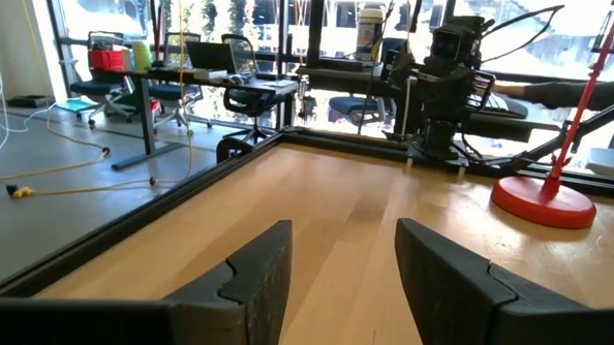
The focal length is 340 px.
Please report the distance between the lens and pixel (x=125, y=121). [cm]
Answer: Its depth is about 402.9 cm.
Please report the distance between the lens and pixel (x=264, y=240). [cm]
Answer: Its depth is about 8.6 cm.
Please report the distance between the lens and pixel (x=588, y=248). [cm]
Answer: Its depth is about 46.2 cm.
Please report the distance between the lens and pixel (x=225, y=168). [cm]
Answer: Its depth is about 62.3 cm.
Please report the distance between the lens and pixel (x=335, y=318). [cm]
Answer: Its depth is about 31.5 cm.
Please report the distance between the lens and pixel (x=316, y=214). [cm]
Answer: Its depth is about 50.7 cm.
